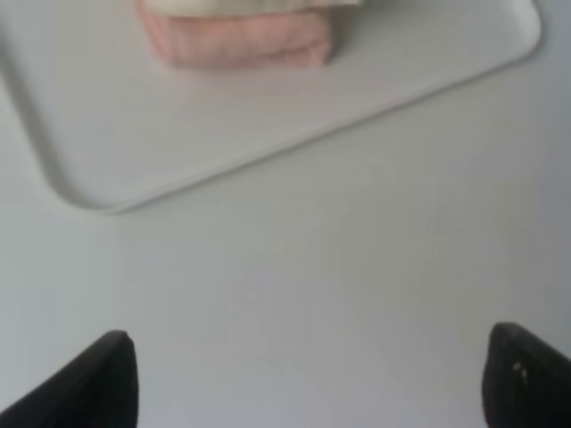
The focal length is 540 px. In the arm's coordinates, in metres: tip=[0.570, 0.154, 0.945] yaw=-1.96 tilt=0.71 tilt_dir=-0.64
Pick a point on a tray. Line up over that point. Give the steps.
Tray: pixel (223, 124)
Spot straight below the gripper: (220, 362)
Offset right in the image: about -0.004 m
Offset up in the image: about 0.154 m
Image right, in the arm's axes = (cos(yaw), sin(yaw)) = (cos(-1.96), sin(-1.96)) = (-0.379, -0.925)
Image up, in the arm's axes = (-sin(yaw), cos(yaw)) = (0.925, -0.379)
Move = offset right * image right + offset up * image up = -0.004 * (-0.379, -0.925) + 0.154 * (0.925, -0.379) = (0.144, -0.055) m
New position = tip + move = (0.570, 0.154) + (0.144, -0.055) = (0.714, 0.099) m
Distance to move = sqrt(0.144^2 + (-0.055)^2) = 0.154 m
Lined up before moving (within 0.02 m)? 0.154 >= 0.02, so no
